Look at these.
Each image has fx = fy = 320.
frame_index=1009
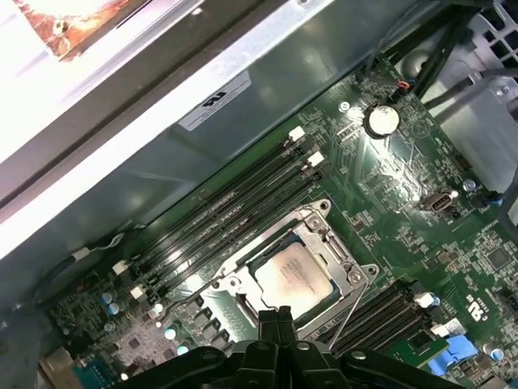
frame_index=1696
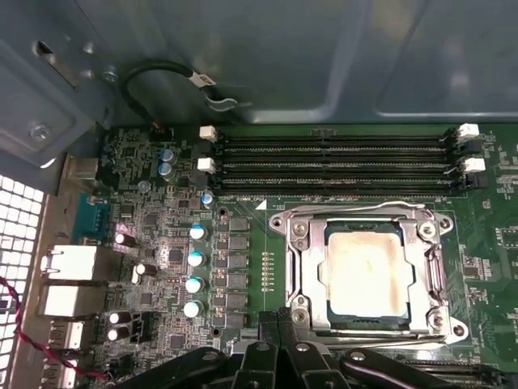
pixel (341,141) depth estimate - 19.4 centimeters
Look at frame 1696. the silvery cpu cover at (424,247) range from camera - 17.0 centimeters
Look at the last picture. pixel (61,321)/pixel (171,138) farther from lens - Pixel (171,138)
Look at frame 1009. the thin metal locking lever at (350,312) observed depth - 22.1 centimeters
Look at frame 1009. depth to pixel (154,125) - 7.7 centimeters
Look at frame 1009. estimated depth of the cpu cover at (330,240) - 21.6 centimeters
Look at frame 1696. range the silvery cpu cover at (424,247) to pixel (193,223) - 12.7 centimeters
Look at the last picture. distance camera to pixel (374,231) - 17.4 centimeters
